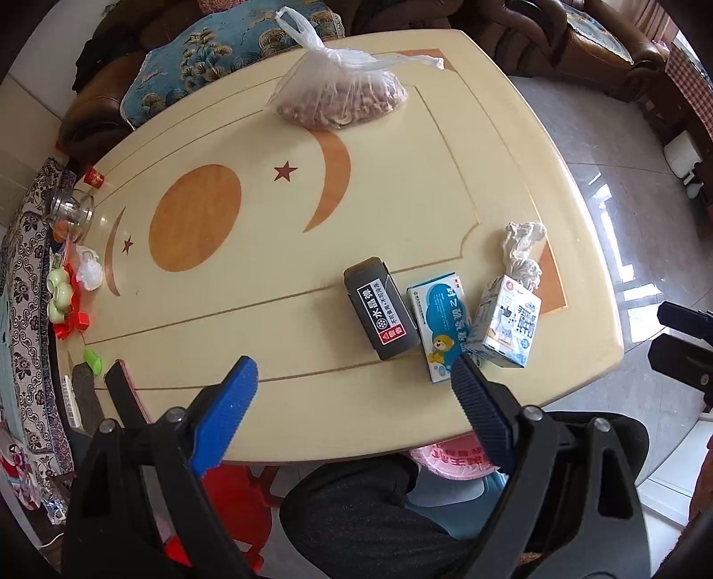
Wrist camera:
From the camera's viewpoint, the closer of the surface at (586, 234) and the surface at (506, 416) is the surface at (506, 416).
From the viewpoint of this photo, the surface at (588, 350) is 28.0 cm away.
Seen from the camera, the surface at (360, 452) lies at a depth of 29.8 cm.
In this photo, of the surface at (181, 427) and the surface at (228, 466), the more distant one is the surface at (228, 466).
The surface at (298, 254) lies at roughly 35.0 cm from the camera.
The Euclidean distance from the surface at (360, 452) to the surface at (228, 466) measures 41.2 cm.
